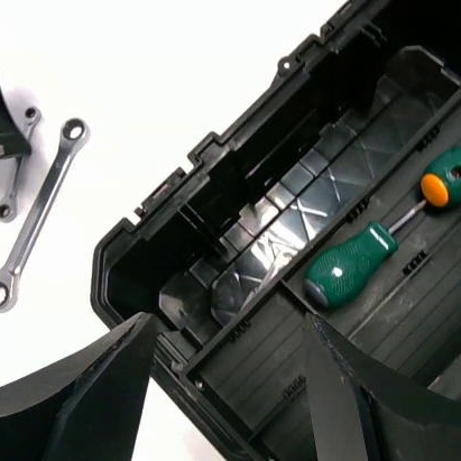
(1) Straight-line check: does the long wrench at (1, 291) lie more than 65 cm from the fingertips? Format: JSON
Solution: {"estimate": false}
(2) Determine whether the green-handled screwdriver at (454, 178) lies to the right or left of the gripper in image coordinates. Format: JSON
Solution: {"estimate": "right"}
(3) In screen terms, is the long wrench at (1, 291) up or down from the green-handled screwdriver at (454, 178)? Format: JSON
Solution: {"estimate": "down"}
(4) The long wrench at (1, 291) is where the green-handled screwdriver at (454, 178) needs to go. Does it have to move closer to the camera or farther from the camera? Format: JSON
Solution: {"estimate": "farther"}
